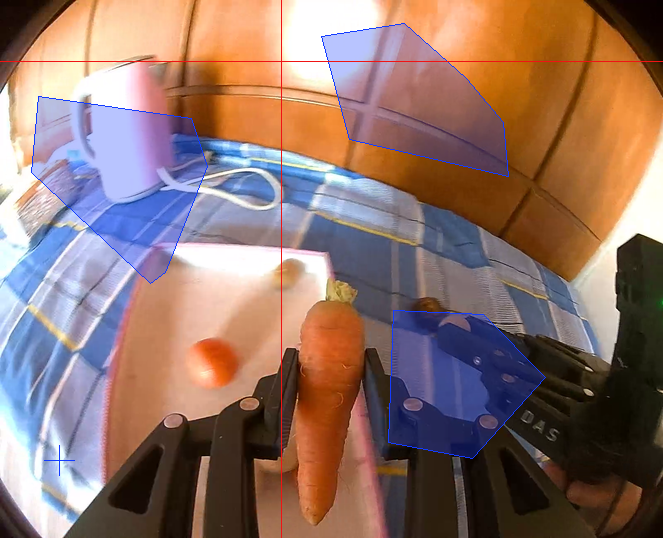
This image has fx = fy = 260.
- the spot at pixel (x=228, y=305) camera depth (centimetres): 23.2
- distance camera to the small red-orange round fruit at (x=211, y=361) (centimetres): 16.1
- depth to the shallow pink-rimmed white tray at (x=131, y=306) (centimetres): 17.2
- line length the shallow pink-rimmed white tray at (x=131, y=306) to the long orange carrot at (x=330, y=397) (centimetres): 19.0
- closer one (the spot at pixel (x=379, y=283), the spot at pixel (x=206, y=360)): spot at pixel (x=206, y=360)
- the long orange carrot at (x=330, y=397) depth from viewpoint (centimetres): 9.8
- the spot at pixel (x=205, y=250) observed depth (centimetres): 24.1
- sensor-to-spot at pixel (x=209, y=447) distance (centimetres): 6.1
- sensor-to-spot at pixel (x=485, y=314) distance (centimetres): 31.6
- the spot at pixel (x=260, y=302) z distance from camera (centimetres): 24.3
